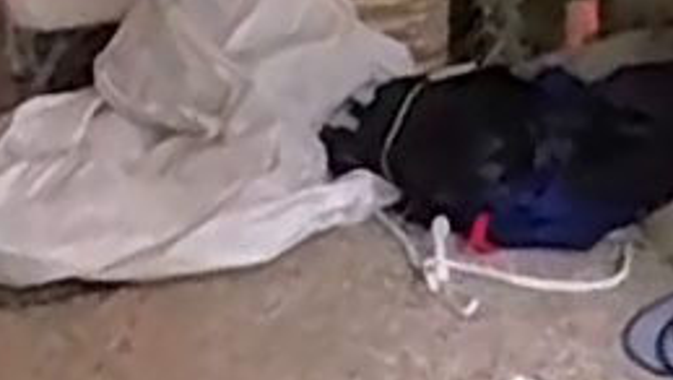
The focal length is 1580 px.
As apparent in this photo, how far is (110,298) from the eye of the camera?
1576mm

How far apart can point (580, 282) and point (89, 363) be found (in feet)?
1.59

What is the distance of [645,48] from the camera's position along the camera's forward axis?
6.180ft

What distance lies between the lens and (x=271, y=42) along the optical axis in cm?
175.9

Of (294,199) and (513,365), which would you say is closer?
(513,365)

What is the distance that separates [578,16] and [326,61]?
301 millimetres

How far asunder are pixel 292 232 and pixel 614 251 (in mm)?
320

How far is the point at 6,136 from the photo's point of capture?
1.70 metres

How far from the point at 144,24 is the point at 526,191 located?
0.45 meters

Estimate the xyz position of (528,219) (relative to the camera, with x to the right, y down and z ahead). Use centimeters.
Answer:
(19.3, 3.1, 162.9)

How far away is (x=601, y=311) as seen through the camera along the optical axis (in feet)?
5.02

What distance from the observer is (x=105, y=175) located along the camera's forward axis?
161.8 cm

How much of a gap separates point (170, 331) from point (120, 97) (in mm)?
314

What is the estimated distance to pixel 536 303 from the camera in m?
1.54

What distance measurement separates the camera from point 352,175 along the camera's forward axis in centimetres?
169.2

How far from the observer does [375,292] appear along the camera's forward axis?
1.55 meters

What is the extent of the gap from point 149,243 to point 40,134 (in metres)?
0.20

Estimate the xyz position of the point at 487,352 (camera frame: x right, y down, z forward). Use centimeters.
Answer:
(13.8, 14.9, 146.6)

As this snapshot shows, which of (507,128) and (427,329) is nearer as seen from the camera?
(427,329)

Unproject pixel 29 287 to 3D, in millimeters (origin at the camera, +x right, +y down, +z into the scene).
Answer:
(-309, 98, 1576)
